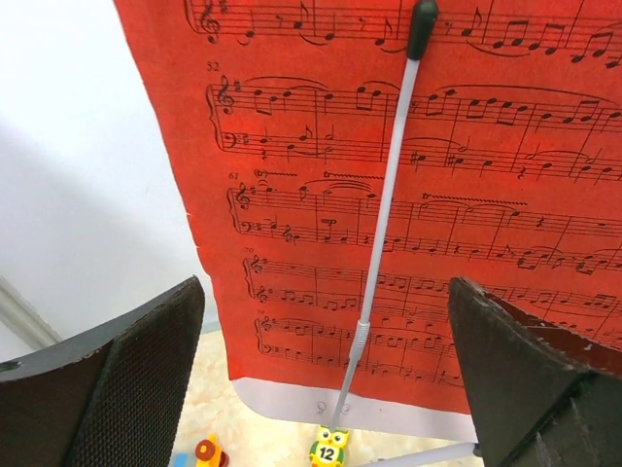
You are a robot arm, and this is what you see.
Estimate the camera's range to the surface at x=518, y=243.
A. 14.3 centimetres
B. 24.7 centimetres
A. 14.3 centimetres

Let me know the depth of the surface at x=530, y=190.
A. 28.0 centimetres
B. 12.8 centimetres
B. 12.8 centimetres

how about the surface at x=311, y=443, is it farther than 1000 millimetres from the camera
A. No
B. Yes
A. No

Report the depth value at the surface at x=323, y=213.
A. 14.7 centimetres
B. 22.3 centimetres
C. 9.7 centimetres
A. 14.7 centimetres

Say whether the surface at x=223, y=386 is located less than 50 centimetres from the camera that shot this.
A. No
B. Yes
A. No

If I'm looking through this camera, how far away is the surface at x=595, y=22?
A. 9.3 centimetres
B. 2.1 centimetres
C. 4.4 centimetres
A. 9.3 centimetres

